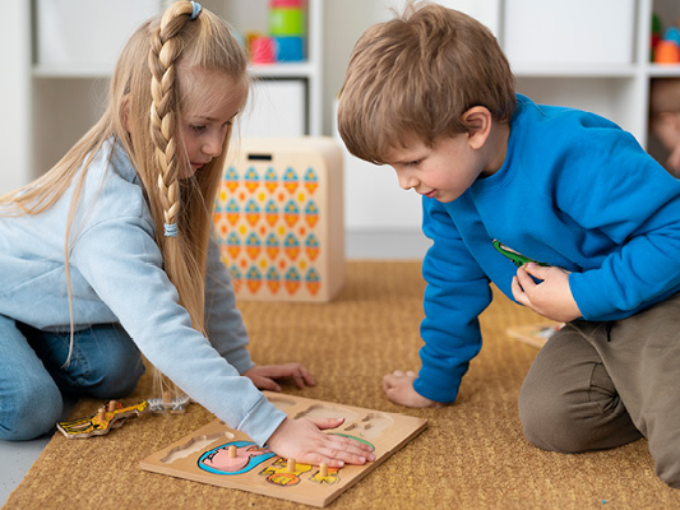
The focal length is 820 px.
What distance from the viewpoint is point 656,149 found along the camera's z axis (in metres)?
2.29

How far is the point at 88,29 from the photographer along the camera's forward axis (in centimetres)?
217

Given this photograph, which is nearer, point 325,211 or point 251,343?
point 251,343

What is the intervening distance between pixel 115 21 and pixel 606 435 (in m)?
1.75

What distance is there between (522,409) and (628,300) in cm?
19

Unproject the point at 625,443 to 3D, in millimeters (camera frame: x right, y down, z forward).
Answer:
(326, 214, 935)

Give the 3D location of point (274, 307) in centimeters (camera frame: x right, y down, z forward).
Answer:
(-13, 10, 158)

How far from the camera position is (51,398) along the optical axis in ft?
3.17

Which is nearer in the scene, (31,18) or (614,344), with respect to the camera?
(614,344)

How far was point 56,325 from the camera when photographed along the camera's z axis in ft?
3.43

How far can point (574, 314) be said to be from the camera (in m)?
0.88

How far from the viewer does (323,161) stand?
5.19 ft

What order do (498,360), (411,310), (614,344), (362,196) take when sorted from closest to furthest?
(614,344) → (498,360) → (411,310) → (362,196)

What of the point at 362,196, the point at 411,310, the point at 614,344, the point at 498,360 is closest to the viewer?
the point at 614,344

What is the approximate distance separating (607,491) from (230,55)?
0.61 meters

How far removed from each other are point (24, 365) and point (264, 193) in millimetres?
723

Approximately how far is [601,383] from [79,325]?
648 mm

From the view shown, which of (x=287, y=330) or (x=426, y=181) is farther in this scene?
(x=287, y=330)

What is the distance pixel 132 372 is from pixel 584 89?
1.78 metres

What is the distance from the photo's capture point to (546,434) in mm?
906

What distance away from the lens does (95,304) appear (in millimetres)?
1020

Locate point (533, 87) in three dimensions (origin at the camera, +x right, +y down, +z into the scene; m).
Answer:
(0.57, -0.50, 2.42)

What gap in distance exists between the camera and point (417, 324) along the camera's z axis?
1441 mm
